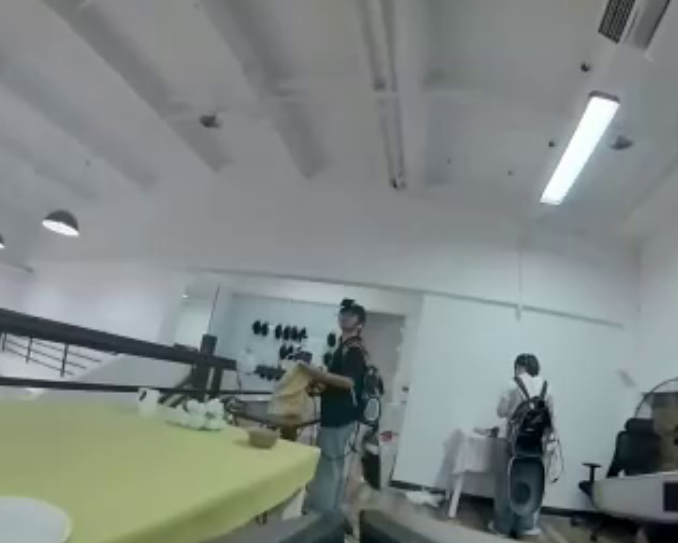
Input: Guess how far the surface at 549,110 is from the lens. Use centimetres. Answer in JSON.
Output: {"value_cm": 241.1}
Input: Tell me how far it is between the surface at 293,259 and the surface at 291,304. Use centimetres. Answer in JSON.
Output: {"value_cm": 196.4}
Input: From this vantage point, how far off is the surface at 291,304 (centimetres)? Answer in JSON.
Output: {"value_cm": 556.8}
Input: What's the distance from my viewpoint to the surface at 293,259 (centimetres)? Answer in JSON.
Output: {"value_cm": 375.8}
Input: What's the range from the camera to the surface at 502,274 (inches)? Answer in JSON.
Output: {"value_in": 125.7}
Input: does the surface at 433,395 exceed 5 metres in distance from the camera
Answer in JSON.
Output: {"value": false}
